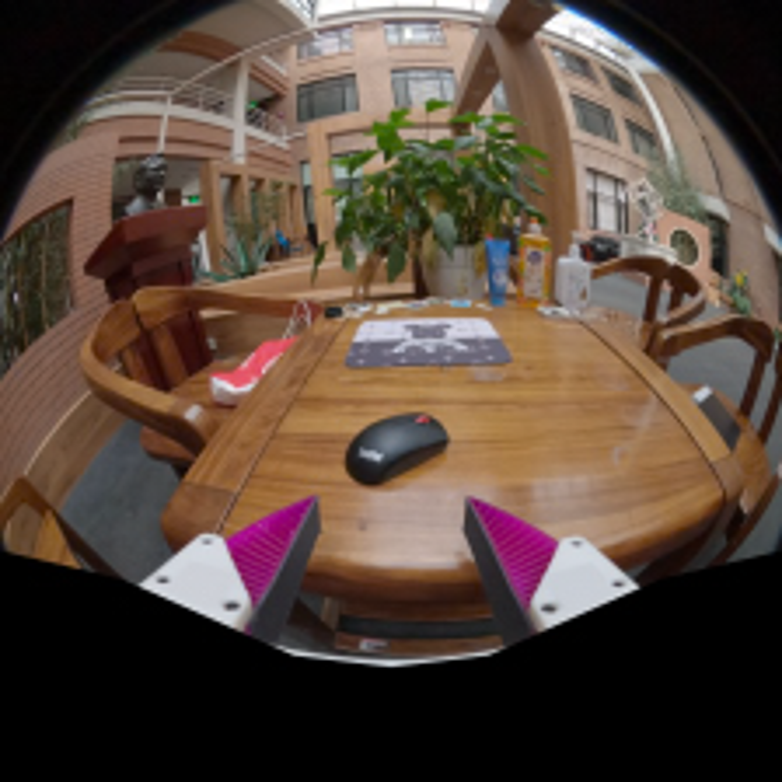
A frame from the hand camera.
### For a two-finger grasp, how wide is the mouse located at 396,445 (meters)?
Just about 0.051 m.

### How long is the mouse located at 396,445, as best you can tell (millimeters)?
Approximately 93 mm.

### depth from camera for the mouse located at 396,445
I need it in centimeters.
25.9 cm from the camera.

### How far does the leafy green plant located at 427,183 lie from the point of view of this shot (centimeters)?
It's roughly 91.0 cm from the lens.

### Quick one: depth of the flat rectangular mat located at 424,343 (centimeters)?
49.8 cm from the camera.

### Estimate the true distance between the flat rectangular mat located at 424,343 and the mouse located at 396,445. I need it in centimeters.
27.3 cm or so.

